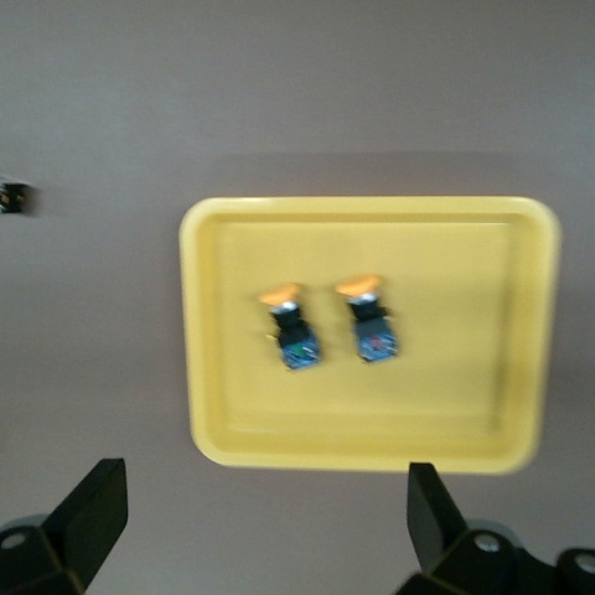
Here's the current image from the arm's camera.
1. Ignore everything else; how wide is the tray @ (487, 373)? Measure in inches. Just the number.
13
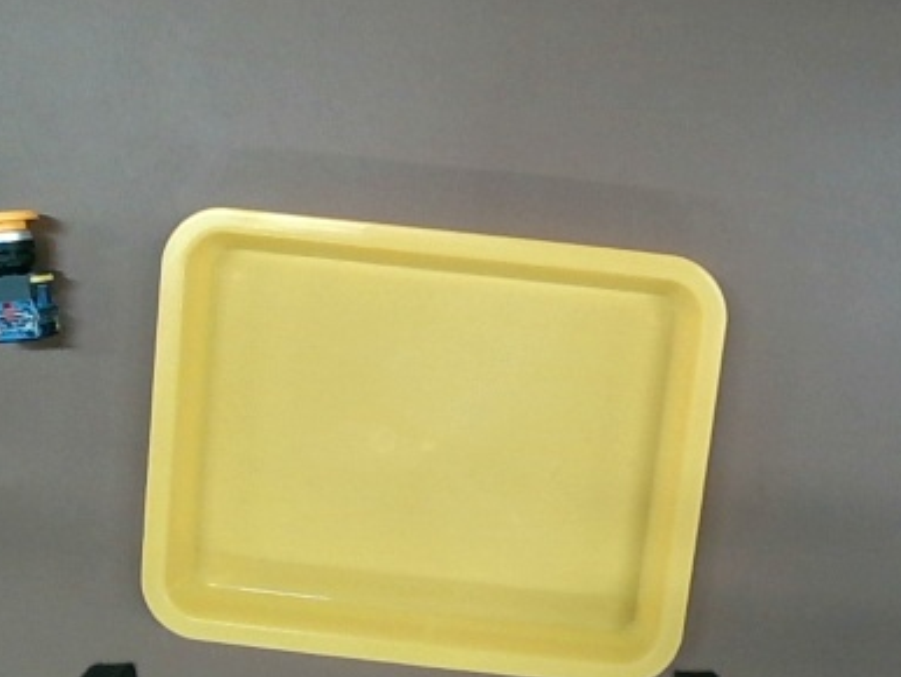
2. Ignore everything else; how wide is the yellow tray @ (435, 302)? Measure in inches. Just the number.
13
